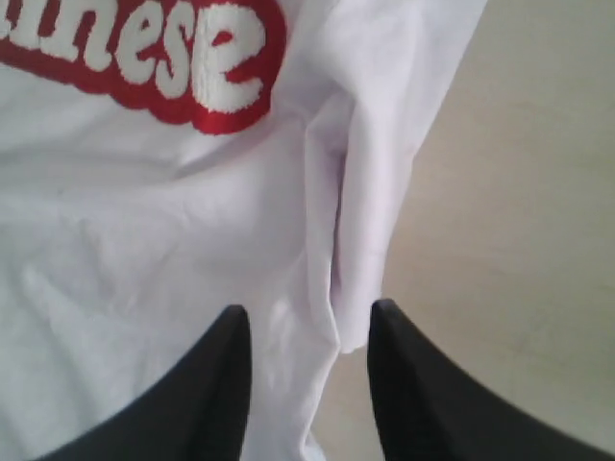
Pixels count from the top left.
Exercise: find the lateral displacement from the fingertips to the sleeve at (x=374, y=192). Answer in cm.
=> 3.0 cm right
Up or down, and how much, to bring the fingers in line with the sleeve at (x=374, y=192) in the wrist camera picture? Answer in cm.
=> 0.8 cm up
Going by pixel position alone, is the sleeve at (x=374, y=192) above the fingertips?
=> yes
